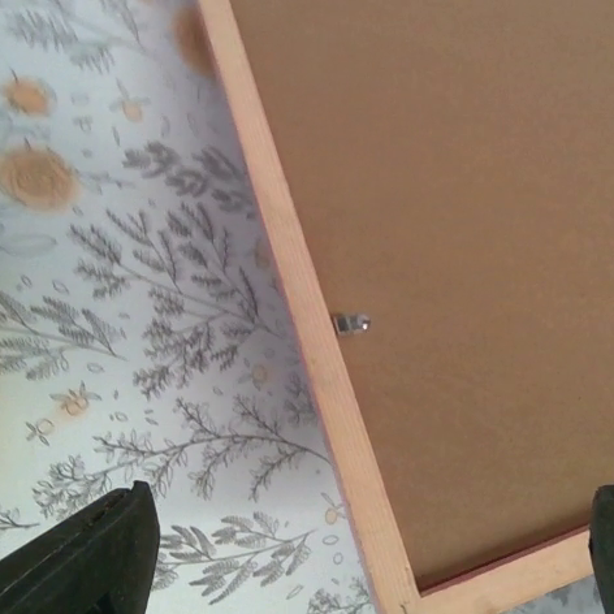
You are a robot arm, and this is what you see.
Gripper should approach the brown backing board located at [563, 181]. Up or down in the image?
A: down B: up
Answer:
B
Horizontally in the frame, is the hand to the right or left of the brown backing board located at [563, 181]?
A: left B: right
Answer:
A
